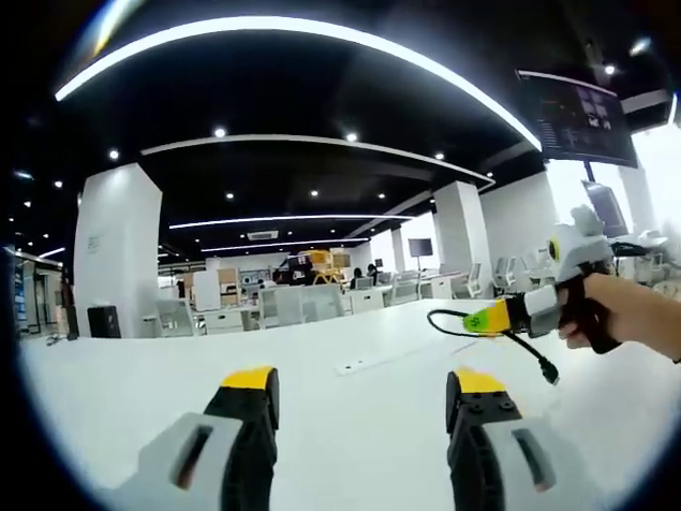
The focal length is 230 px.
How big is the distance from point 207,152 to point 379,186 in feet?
11.21

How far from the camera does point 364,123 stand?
2698 mm

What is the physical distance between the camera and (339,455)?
0.530 ft

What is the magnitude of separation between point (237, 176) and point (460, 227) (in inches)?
169.26

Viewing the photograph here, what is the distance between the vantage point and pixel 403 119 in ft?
8.53

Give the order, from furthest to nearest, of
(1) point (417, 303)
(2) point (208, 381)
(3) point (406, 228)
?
(3) point (406, 228), (1) point (417, 303), (2) point (208, 381)

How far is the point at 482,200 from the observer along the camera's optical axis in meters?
4.81

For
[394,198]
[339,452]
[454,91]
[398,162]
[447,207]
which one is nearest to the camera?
[339,452]

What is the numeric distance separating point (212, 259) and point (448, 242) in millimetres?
6015

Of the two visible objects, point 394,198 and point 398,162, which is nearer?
point 398,162

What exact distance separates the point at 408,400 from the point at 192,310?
2424 mm

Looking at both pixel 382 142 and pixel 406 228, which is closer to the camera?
pixel 382 142

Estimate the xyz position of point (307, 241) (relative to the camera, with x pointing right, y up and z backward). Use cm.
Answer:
(-91.9, 40.0, -619.6)

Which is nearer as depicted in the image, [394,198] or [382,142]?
[382,142]

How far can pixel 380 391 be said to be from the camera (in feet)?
0.97

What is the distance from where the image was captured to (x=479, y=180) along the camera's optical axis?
4204 millimetres

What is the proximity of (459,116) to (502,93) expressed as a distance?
770mm

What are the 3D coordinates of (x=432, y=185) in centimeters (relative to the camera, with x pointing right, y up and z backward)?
(203.7, 159.0, -458.6)

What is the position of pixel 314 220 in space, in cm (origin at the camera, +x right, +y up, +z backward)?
(-65.8, 88.4, -568.2)

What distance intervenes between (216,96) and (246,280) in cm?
472.9

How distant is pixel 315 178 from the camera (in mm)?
4083

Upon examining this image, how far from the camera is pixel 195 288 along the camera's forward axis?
193.4cm

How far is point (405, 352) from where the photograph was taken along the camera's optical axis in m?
0.44
